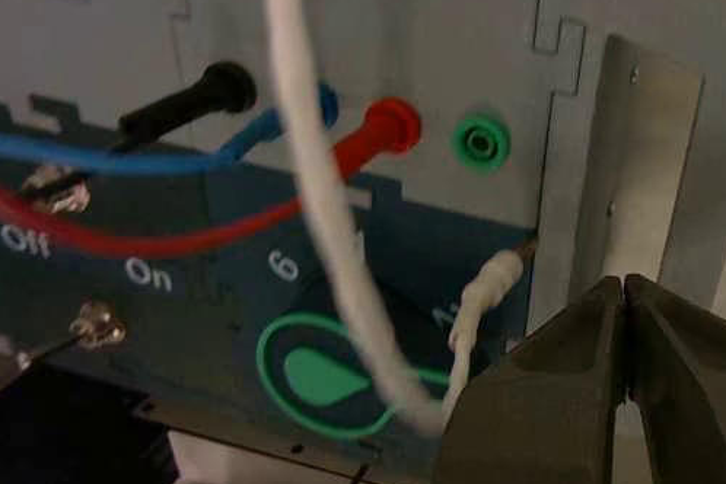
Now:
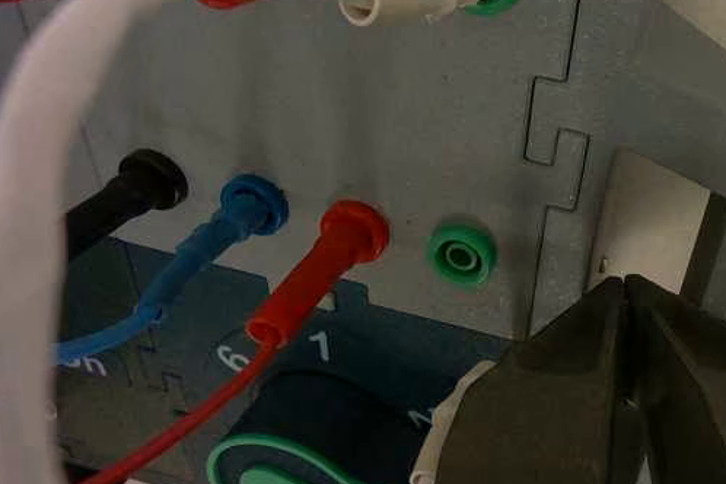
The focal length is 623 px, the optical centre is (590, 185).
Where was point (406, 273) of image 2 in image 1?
[434, 167]
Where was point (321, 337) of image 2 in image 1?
[359, 238]
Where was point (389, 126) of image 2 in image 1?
[422, 28]
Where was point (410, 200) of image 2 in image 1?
[438, 94]
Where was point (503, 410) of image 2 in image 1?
on the gripper
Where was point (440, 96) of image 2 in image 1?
out of view
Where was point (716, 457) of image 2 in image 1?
on the gripper
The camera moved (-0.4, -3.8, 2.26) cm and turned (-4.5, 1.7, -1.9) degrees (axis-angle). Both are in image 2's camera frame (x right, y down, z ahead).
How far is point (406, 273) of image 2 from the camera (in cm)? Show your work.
Same point in image 1: (434, 167)
Lens distortion: small
Without the rotation = (434, 167) rotated by (4.5, -1.7, 1.9) degrees = (415, 112)
Shift in y = 112 - 273 = -161 px
Pixels from centre = 112 - 185 = -73 px
Depth = (focal length · move down - pixels from centre · move ahead) / shift = (623 · (-3.8) - (-73) · 2.26) / (-161) = (-2367.4 - (-164.98)) / (-161) = -2202.42 / (-161) = 13.7 cm
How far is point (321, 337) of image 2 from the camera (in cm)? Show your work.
Same point in image 1: (359, 238)
Lens distortion: small
Without the rotation = (359, 238) rotated by (4.5, -1.7, 1.9) degrees = (338, 181)
Shift in y = 181 - 337 = -156 px
Pixels from centre = 181 - 185 = -4 px
Depth = (focal length · move down - pixels from centre · move ahead) / shift = (623 · (-3.8) - (-4) · 2.26) / (-156) = (-2367.4 - (-9.04)) / (-156) = -2358.36 / (-156) = 15.1 cm
